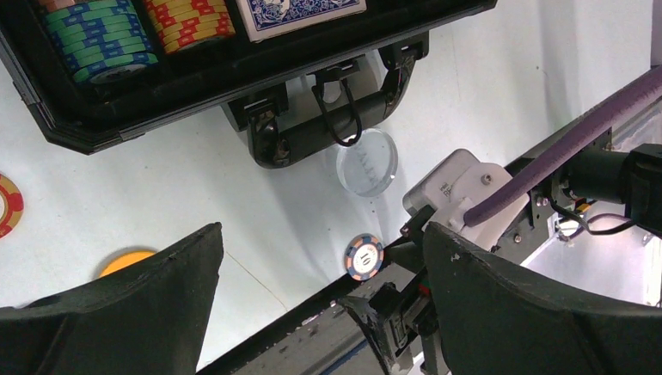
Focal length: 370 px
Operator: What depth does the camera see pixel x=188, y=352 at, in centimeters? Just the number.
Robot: 11.1
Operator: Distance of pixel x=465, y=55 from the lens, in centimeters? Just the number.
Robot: 35.3
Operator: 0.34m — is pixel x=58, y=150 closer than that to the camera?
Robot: Yes
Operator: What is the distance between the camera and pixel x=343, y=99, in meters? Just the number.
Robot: 0.268
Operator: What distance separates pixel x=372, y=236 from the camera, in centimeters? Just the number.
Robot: 32.8
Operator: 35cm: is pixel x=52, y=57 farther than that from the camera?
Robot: No
